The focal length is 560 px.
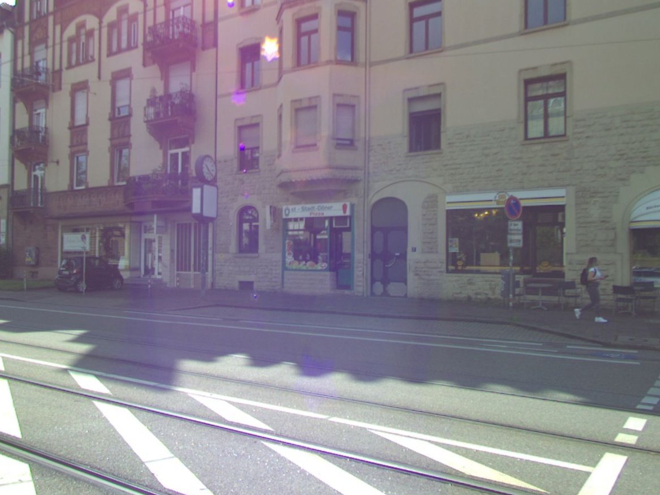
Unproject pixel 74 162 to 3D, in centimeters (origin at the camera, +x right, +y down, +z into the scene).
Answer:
(-1433, -464, 3002)

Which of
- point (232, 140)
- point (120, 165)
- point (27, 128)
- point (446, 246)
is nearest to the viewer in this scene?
point (446, 246)

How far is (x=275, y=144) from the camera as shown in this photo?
76.8 ft

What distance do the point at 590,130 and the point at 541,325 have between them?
687cm

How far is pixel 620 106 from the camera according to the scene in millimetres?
17900

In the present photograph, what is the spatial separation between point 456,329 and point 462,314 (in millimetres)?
2109

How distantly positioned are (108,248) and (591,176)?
3154cm

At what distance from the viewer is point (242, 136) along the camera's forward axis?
2451cm

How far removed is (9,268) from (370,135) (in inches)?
950

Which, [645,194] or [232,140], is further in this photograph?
[232,140]

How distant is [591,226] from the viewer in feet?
59.4

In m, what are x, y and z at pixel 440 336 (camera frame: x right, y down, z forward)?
(2.53, 2.03, 13.81)

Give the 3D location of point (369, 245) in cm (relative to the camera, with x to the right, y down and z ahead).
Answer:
(141, -7, 2147)

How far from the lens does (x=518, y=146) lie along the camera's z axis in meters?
19.1

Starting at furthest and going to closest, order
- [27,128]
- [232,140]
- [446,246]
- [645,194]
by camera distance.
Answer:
[27,128], [232,140], [446,246], [645,194]

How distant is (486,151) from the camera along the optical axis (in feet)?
64.1

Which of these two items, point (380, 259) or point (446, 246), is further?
point (380, 259)

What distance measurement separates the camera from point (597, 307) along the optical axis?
15.3 m

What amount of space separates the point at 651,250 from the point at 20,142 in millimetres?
30910

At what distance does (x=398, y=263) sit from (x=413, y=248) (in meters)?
0.86

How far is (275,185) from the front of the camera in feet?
76.2

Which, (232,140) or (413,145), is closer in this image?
(413,145)

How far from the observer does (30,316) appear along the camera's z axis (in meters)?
14.8
